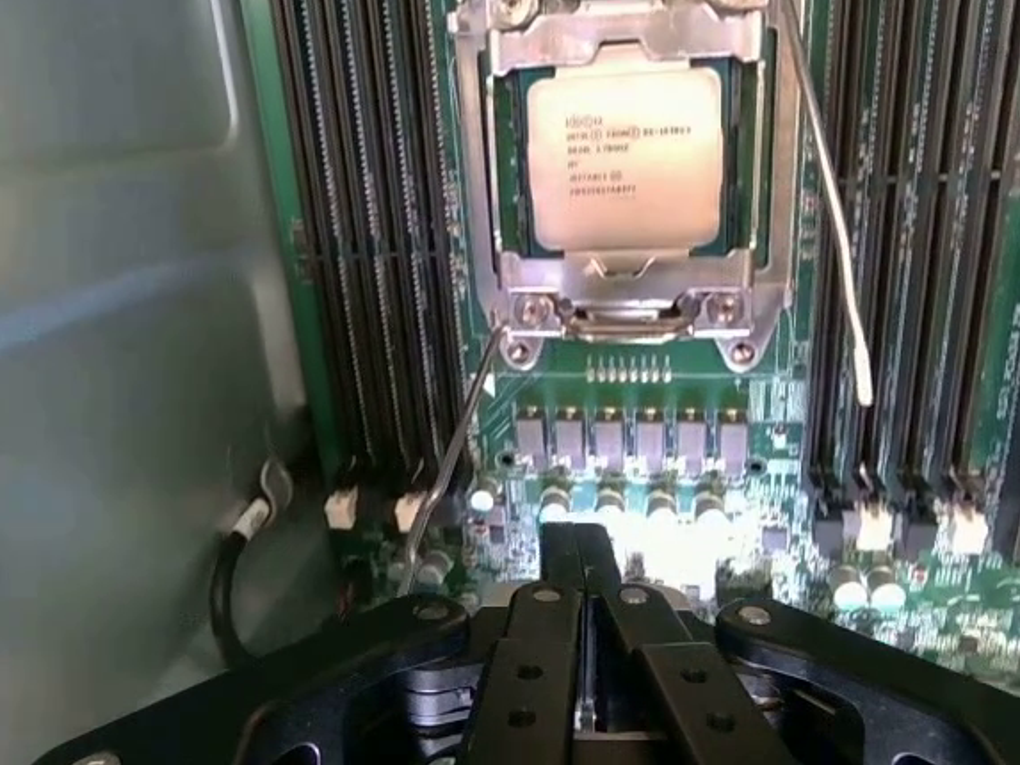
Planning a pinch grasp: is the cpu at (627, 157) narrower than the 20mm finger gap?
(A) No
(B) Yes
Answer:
A
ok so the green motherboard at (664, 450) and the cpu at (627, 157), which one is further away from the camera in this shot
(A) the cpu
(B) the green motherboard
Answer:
B
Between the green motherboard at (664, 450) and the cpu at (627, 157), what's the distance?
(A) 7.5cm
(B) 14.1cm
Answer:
A
